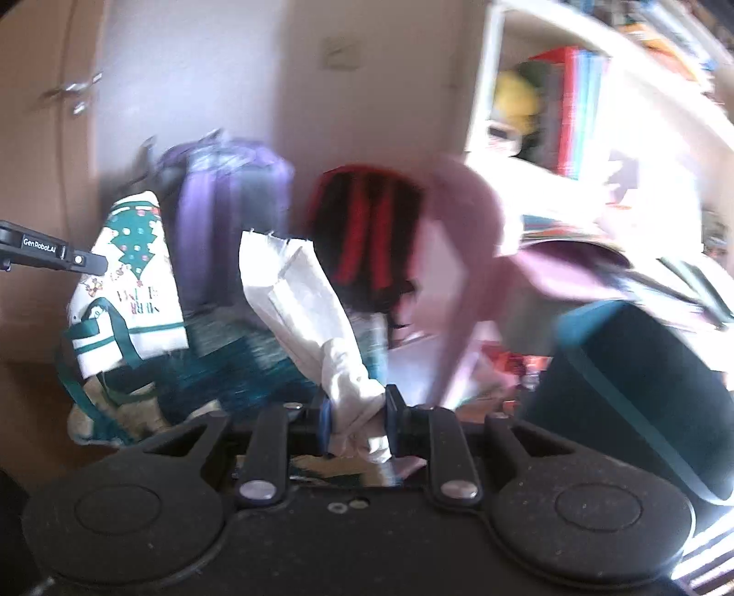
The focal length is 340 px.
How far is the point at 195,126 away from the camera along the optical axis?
2.420 ft

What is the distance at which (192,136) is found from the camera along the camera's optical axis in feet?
2.46

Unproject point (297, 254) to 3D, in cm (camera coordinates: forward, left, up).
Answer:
(15.5, 2.8, 2.6)

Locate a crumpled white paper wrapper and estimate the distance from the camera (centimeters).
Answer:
[298,303], 14.8 centimeters

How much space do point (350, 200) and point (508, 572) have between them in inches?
31.25

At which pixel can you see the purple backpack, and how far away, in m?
(225, 202), 0.626 m

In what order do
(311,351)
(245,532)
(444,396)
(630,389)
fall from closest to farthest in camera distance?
(245,532) → (311,351) → (630,389) → (444,396)

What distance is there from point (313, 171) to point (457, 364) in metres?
0.60

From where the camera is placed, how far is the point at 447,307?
97.9 cm

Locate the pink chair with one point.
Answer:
(473, 239)

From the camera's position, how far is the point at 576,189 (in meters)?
0.57

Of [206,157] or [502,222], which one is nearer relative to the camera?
[502,222]

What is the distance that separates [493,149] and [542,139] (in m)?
0.12

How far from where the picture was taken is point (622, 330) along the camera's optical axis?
1.017 ft

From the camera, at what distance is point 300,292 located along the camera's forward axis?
0.491ft

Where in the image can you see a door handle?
(72, 89)

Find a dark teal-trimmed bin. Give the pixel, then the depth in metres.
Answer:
[642,381], 0.294 metres

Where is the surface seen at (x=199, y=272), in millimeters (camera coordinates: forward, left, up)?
(666, 335, 82)

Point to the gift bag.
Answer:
(133,284)

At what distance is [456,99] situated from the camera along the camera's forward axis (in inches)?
27.12

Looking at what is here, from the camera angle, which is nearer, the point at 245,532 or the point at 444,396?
the point at 245,532

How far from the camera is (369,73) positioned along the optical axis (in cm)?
67.5

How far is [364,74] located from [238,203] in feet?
1.43
